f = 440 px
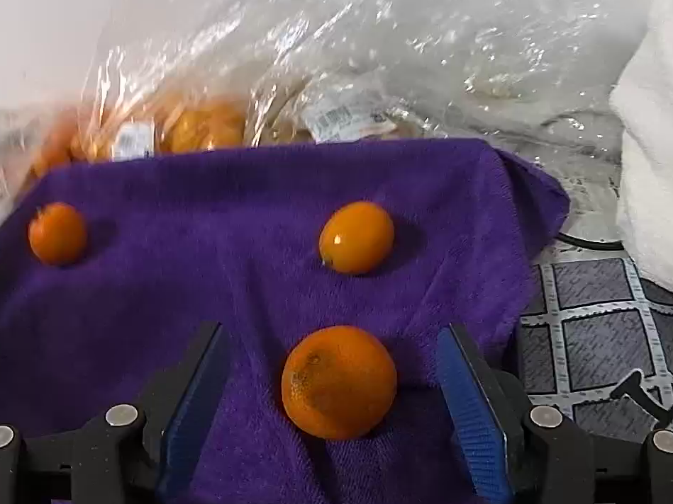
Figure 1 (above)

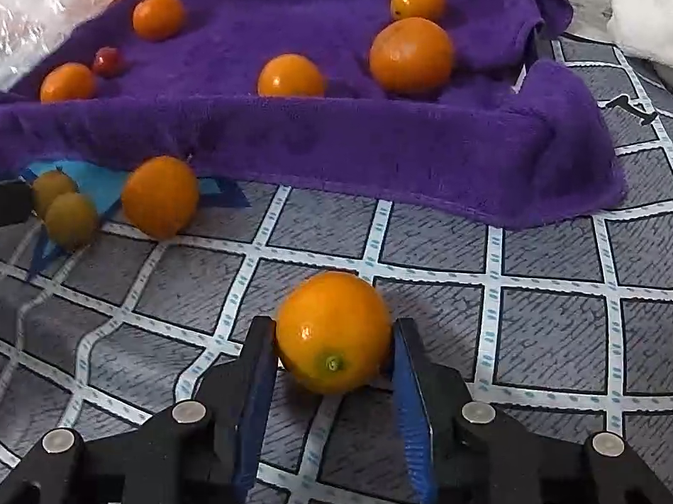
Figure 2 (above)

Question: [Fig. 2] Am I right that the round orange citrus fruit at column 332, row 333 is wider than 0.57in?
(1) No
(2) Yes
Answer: 2

